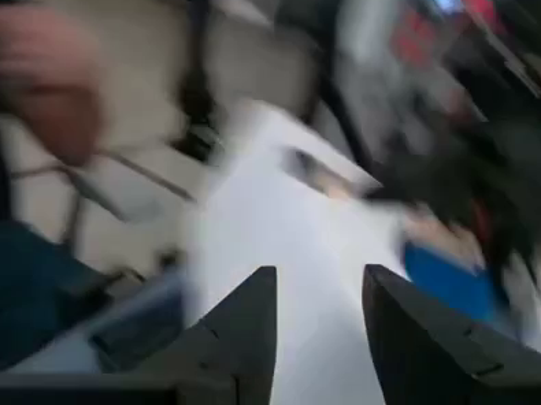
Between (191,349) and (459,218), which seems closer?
(191,349)

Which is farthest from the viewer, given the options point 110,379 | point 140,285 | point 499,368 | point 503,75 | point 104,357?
point 140,285

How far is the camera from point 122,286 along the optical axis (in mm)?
490

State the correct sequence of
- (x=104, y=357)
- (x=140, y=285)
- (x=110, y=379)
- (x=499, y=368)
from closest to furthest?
(x=110, y=379) → (x=499, y=368) → (x=104, y=357) → (x=140, y=285)

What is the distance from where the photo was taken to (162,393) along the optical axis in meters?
0.035

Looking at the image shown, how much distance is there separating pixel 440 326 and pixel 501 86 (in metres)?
0.263

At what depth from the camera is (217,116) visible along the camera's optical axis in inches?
35.26

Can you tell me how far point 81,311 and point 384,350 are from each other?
43.5cm

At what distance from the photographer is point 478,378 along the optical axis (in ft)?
0.184

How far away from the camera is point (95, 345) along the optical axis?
0.411 meters

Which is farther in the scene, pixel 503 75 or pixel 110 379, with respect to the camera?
pixel 503 75

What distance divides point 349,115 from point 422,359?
65.5 centimetres

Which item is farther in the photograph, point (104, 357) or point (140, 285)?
point (140, 285)

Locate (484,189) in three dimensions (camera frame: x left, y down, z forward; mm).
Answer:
(-143, -9, 294)

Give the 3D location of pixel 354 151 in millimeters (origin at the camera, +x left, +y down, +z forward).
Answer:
(-135, -83, 716)

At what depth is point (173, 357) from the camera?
0.203 feet

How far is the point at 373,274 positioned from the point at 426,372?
0.102ft

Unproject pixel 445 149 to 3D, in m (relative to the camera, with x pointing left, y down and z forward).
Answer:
(-0.119, -0.036, 0.300)

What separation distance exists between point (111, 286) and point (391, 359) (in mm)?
443

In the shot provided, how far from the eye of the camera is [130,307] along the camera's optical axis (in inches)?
18.84

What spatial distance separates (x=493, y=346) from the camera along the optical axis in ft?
0.212

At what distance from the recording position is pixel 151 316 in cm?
46.4
